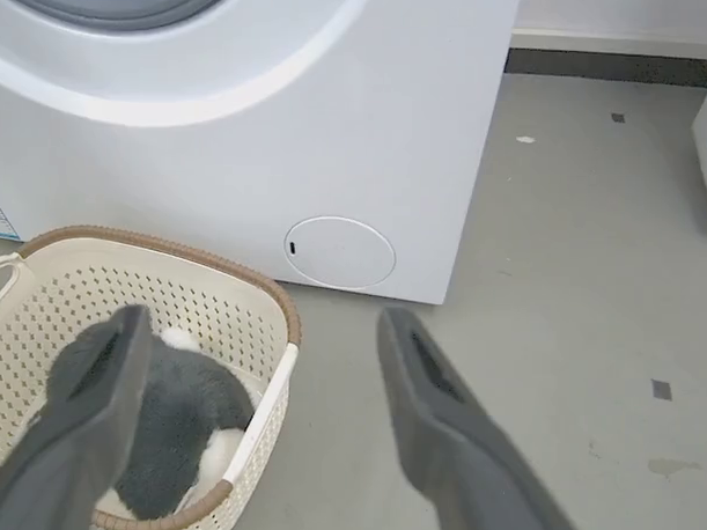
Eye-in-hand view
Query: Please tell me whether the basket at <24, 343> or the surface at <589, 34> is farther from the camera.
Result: The surface at <589, 34>
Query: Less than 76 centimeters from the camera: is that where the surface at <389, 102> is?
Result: Yep
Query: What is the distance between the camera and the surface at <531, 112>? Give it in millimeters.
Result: Roughly 898 millimeters
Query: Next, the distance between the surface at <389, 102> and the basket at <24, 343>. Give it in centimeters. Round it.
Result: Roughly 41 centimeters
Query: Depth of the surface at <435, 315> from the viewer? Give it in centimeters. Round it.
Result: Roughly 65 centimeters
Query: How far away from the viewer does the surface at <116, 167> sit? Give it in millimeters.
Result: Roughly 540 millimeters
